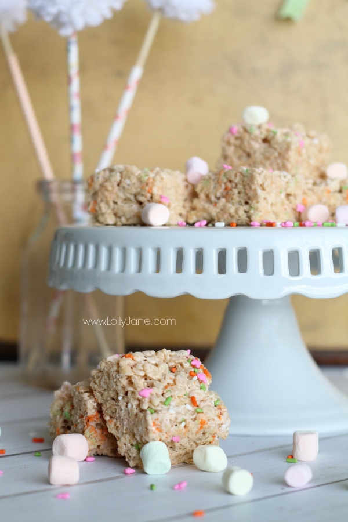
The Euclidean distance from the rice krispie treat near (159, 402) to the paper straw near (128, 94) measures 22 centimeters.
Measured point to point, the white mini marshmallow near (71, 446) and the spot at pixel (84, 80) are 29 centimeters apart.
Comparing the paper straw near (128, 94) with the white mini marshmallow near (71, 446), the nearer to the camera is the white mini marshmallow.
Between the spot at pixel (318, 81) and the spot at pixel (224, 358), the distance is 22 centimeters.
The rice krispie treat near (159, 402) is at a depth of 37 centimeters.
The spot at pixel (84, 80) sits 61 centimeters from the camera.
The spot at pixel (140, 213) appears at a camera distance of 42 centimeters.
